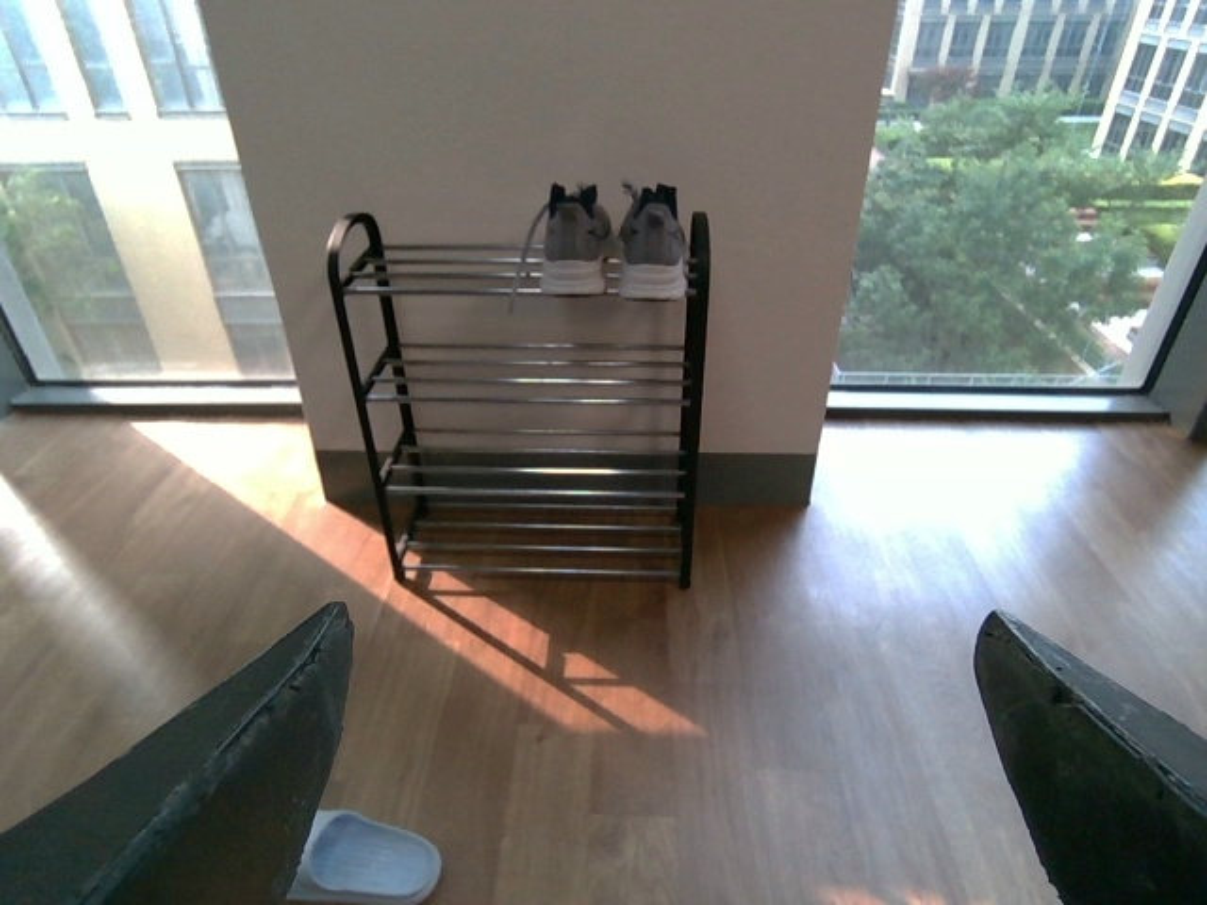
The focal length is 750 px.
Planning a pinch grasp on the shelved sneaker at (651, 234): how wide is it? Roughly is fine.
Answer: 3 inches
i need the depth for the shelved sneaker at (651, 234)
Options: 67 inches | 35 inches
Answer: 35 inches
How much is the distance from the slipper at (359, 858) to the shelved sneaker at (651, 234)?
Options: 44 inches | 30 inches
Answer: 30 inches
